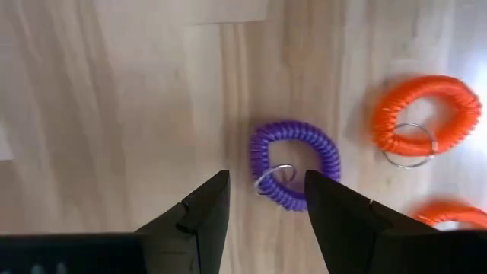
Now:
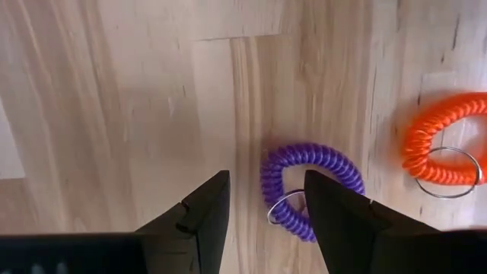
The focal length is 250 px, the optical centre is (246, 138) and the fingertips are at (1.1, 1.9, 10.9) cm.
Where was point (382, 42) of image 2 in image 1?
[354, 32]
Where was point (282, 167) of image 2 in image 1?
[268, 142]
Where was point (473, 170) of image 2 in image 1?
[430, 142]
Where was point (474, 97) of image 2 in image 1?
[430, 79]
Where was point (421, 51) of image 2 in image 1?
[387, 41]
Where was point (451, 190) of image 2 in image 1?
[413, 160]
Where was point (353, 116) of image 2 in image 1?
[330, 96]
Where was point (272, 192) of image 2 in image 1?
[258, 165]
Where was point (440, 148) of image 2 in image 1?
[403, 124]
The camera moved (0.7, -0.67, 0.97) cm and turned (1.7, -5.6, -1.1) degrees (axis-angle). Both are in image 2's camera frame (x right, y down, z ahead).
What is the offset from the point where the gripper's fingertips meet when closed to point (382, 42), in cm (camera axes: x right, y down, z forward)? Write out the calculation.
In image 1: (354, 32)
Lens distortion: small
Without the rotation = (354, 32) rotated by (-1.7, 5.6, 1.1) degrees = (385, 38)
Disparity in y = 38 - 42 = -4 px, too small to triangulate
Depth by eye ~ 10.7 cm
Right of the camera = (x - centre x) * depth / focal length = (382 - 246) * 10.7 / 250 = 5.8 cm
Down from the camera = (y - centre y) * depth / focal length = (42 - 138) * 10.7 / 250 = -4.1 cm
Offset = (right, down, depth) - fingertips = (5.8, -4.1, 10.7) - (1.1, 1.9, 10.9) = (4.7, -6.0, -0.2) cm
Would the fingertips close on that exact spot? no
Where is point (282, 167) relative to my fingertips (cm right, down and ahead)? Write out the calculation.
In image 1: (268, 142)
Lens distortion: small
Without the rotation = (268, 142) rotated by (-1.7, 5.6, 1.1) degrees = (293, 150)
Disparity in y = 150 - 167 = -17 px
Pixels from centre = 150 - 138 = 12 px
Depth = (focal length * move down - pixels from centre * move ahead) / disparity = (250 * (-0.67) - 12 * 0.97) / (-17) = (-167.5 - 11.64) / (-17) = -179.14 / (-17) = 10.5 cm
Right of the camera = (x - centre x) * depth / focal length = (282 - 246) * 10.5 / 250 = 1.5 cm
Down from the camera = (y - centre y) * depth / focal length = (167 - 138) * 10.5 / 250 = 1.2 cm
Offset = (right, down, depth) - fingertips = (1.5, 1.2, 10.5) - (1.1, 1.9, 10.9) = (0.4, -0.7, -0.4) cm
Would the fingertips close on that exact spot? yes
